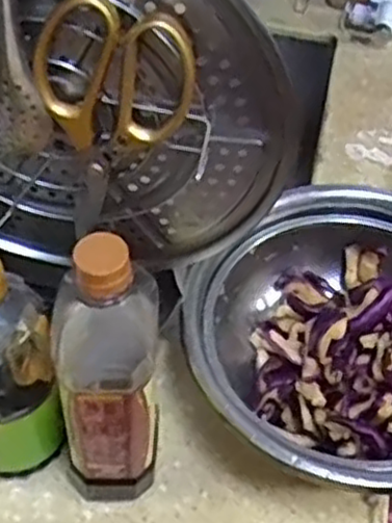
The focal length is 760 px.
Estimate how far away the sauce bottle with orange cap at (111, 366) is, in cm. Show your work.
Endpoints: (104, 231), (104, 501)
True size ≈ 19.2 cm
Size in the image = 501 - 231 = 270 px
Distance = focal length × true size / size in the image = 760 × 19.2 / 270 = 54.0 cm
